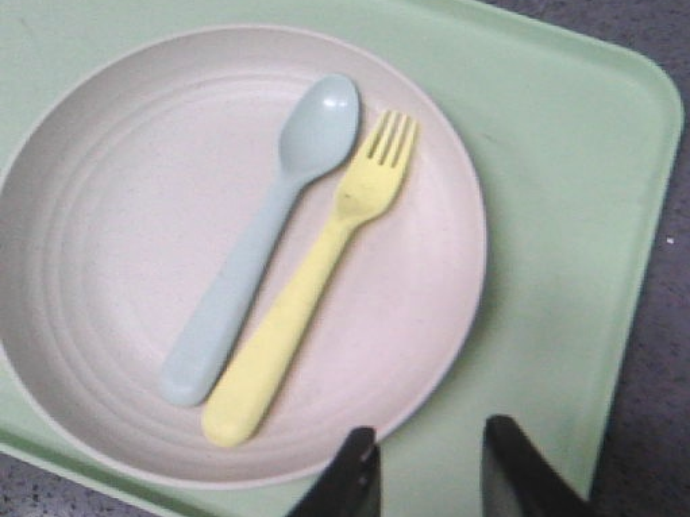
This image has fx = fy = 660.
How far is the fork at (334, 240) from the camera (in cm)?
28.1
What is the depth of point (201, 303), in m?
0.273
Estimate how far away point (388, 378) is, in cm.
26.3
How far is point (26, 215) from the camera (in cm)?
27.2
